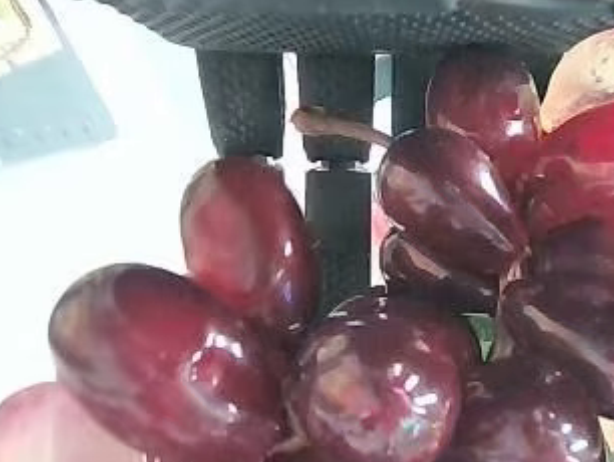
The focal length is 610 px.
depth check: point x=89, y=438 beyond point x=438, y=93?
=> no
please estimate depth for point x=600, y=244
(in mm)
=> 71 millimetres
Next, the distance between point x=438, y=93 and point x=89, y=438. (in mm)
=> 67 millimetres
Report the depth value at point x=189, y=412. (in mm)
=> 61 millimetres
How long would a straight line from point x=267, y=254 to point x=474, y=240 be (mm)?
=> 26 millimetres
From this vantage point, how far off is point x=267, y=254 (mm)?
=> 71 millimetres
